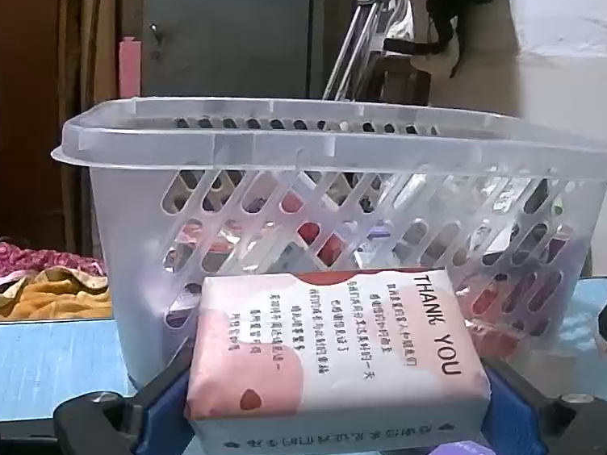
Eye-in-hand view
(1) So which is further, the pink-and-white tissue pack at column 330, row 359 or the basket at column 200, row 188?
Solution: basket
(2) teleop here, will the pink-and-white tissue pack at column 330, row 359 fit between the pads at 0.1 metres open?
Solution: yes
